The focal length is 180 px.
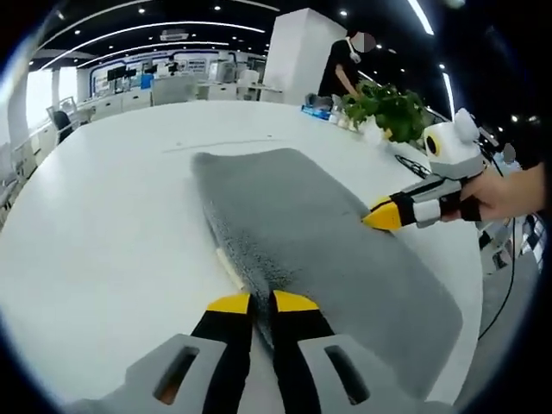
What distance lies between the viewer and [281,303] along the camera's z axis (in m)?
0.089

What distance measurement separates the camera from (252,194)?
18.0cm

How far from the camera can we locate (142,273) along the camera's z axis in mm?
114

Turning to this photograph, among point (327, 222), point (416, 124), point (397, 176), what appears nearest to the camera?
point (327, 222)

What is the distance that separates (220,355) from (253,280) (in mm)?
68

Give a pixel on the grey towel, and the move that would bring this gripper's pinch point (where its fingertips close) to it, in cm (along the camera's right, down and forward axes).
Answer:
(319, 246), offset (4.4, -2.0, 2.3)

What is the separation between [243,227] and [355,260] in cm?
10.1

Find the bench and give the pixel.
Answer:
(103,224)

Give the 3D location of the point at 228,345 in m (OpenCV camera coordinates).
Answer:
(-0.016, 0.052, 0.055)

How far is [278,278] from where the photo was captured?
12.0 centimetres

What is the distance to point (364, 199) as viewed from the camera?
0.260 metres

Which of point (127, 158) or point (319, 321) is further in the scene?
point (127, 158)

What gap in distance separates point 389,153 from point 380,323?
27.58 inches

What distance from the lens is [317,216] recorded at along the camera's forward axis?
17.4cm

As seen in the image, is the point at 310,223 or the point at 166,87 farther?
the point at 166,87

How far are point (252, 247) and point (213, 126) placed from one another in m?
0.383

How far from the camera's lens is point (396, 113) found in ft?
1.593

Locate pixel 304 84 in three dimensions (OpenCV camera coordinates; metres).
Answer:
(0.580, -2.135, 2.551)

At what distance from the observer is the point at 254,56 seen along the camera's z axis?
4.871 metres
